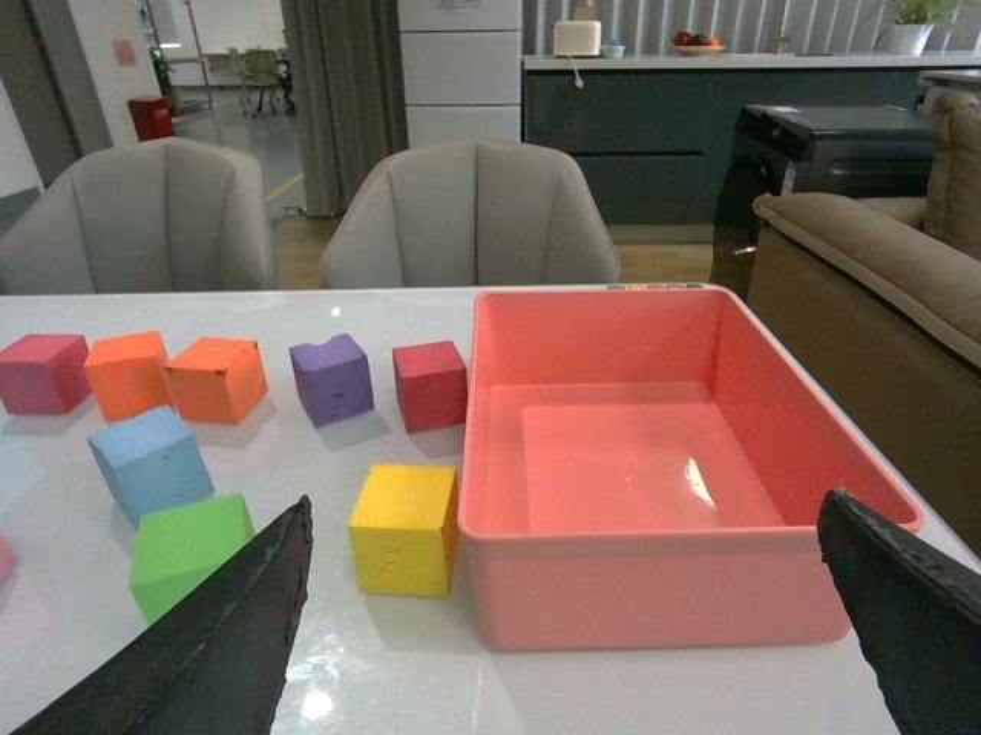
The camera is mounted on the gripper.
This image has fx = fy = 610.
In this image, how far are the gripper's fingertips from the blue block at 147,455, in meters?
approx. 0.429 metres
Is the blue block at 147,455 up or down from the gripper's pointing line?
down
